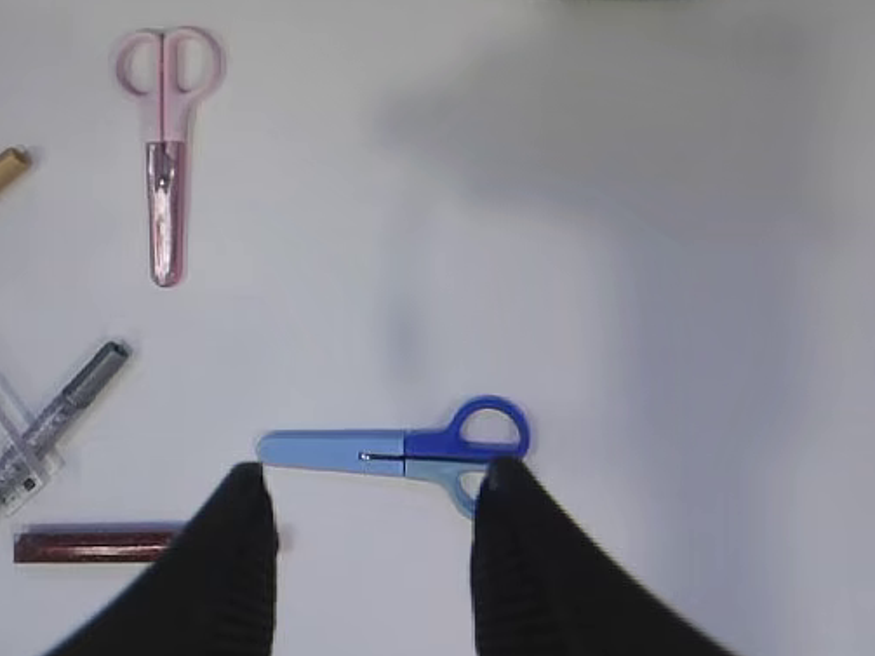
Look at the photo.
Find the depth of the pink scissors @ (166, 148). Answer in a sentence.

In this image, the depth of the pink scissors @ (166, 148) is roughly 41.1 cm.

How far should the end effector advance along its axis to be level with the blue scissors @ (390, 448)? Answer in a sentence.

Measured along the approach axis, the fingertips are short of the blue scissors @ (390, 448) by 22.1 cm.

Q: lateral offset of the pink scissors @ (166, 148) from the end effector's fingertips. Answer in a sentence.

The horizontal offset in the image from the tool tip to the pink scissors @ (166, 148) is 9.1 cm to the left.

Which way must you shift to be aligned with the blue scissors @ (390, 448): left or right? Answer in a sentence.

With the gripper as reference, the blue scissors @ (390, 448) sits to the right.

